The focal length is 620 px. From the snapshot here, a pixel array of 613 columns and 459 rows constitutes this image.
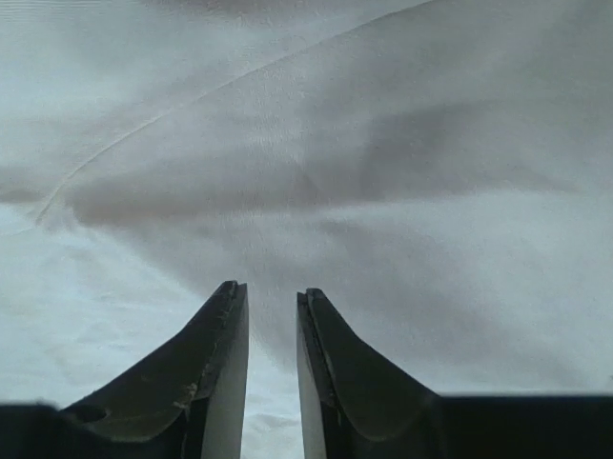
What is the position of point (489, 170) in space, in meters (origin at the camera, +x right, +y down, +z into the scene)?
(0.054, -0.017, 0.184)

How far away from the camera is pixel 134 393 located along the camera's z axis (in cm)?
8.2

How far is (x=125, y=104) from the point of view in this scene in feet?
0.62

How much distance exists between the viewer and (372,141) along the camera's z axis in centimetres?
18.4

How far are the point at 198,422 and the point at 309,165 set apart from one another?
0.13 m

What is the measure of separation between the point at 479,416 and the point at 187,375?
6.3cm

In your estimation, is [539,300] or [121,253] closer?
[539,300]

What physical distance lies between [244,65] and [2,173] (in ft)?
0.37

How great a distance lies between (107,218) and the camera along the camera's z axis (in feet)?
0.76

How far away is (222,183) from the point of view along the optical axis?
0.21 m

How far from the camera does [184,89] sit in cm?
18.1

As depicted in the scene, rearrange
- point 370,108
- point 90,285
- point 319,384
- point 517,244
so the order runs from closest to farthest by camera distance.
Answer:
point 319,384, point 370,108, point 517,244, point 90,285

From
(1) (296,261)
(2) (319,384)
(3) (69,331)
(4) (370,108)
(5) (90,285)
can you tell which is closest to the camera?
(2) (319,384)

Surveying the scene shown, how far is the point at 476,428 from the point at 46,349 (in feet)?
1.07

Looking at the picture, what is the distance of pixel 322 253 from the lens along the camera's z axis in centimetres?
22.5

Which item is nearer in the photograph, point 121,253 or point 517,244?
point 517,244

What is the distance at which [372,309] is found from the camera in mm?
243

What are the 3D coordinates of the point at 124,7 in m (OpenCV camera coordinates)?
(-0.050, -0.061, 0.164)

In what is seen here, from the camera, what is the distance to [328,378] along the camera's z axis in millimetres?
89

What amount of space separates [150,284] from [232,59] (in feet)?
0.40

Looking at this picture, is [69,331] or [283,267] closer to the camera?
[283,267]

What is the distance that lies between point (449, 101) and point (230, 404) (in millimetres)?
102

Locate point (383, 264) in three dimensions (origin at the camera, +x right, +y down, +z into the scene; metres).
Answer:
(0.027, 0.012, 0.223)
